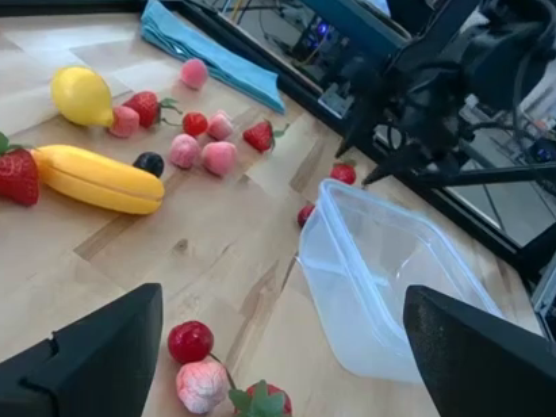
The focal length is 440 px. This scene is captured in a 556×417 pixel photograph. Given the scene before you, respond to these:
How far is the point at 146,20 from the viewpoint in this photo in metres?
0.757

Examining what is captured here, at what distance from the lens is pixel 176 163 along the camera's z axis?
468 mm

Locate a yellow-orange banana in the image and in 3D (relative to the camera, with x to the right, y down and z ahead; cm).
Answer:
(99, 182), at (-13.7, -2.0, 32.7)

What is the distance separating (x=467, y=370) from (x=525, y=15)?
453mm

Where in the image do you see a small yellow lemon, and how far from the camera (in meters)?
(81, 96), 0.398 meters

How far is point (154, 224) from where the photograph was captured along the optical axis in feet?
1.248

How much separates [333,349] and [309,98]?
2.410ft

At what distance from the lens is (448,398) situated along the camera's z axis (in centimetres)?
8.9

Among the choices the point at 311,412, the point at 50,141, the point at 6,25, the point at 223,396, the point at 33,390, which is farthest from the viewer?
the point at 6,25

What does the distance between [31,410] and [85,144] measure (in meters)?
0.405

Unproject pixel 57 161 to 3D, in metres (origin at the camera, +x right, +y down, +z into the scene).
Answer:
(-0.163, -0.034, 0.312)

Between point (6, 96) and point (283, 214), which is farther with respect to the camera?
point (283, 214)

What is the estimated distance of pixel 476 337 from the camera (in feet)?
0.264

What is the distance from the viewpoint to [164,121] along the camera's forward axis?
54.8 cm

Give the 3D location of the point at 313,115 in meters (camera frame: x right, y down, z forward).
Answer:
(0.077, -0.209, 1.009)

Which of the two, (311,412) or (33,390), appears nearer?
(33,390)

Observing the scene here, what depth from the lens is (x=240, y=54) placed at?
110.0cm

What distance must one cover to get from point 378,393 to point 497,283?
629mm

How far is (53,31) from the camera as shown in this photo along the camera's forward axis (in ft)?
1.715
